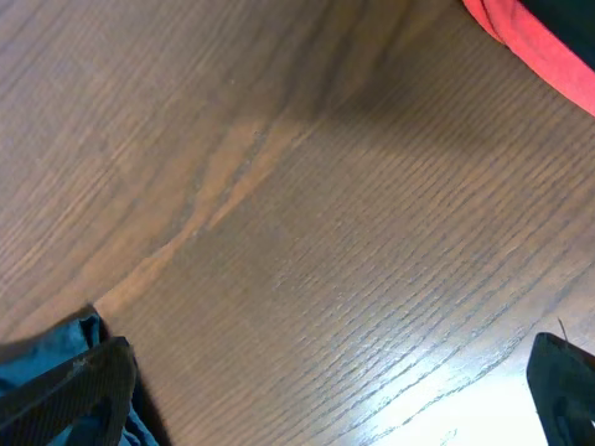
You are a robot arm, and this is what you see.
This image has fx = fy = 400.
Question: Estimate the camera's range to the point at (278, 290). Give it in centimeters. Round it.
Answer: 25 cm

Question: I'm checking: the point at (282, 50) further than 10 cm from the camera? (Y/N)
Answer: Y

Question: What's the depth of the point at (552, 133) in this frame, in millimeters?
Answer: 194 mm

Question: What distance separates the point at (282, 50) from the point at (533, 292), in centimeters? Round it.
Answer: 20 cm

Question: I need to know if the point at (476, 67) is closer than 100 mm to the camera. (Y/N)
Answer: N

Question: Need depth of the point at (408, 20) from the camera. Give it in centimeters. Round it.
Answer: 22 cm

